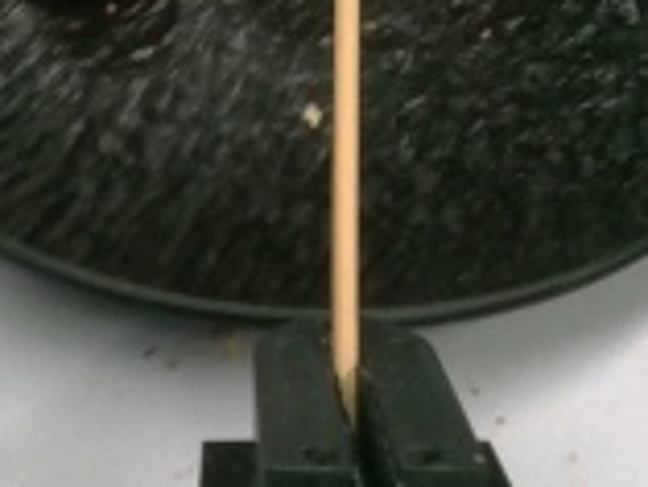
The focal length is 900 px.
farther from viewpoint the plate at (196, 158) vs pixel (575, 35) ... Pixel (575, 35).
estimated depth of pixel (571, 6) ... 8 inches.
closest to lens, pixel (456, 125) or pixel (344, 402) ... Pixel (344, 402).
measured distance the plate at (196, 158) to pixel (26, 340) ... 2 inches.
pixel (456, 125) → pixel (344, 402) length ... 4 inches.
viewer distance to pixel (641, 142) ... 7 inches.
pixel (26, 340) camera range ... 6 inches.
